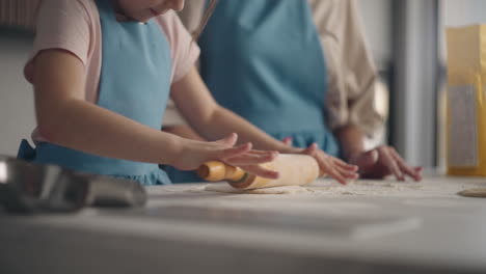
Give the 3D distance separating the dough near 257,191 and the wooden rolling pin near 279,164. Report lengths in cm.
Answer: Approximately 8 centimetres.
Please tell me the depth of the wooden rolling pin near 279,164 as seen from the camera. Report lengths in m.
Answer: Approximately 1.39 metres.
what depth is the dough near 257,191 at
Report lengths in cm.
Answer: Approximately 134 centimetres.
